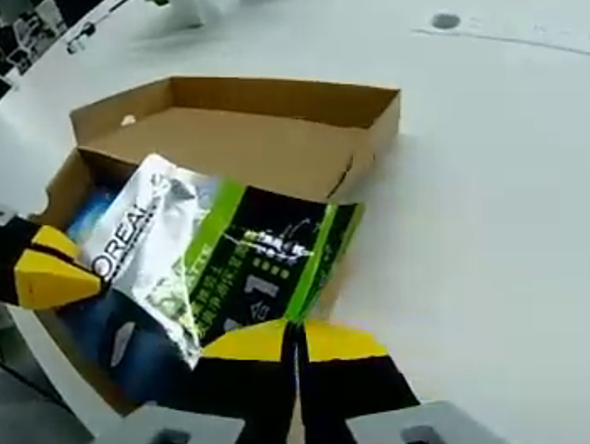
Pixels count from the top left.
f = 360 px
[request] What is the distance between the camera and the white table at column 562, row 155?
[reply] 241 millimetres
[request] Estimate how far from the lens the open cardboard shoe box at column 242, row 113 is.
[reply] 374 millimetres
[request] How far away from the viewer does pixel column 463, row 303 sit?
[reply] 221 millimetres
[request] Pixel column 372, row 64 — depth?
[reply] 376 millimetres
[request] Determine the additional camera distance of pixel column 553, row 158 over pixel column 150, row 194.
[reply] 57 millimetres
[request] Say which is nearer to the lens: pixel column 348, row 66 or pixel column 215, row 300.
[reply] Pixel column 215, row 300
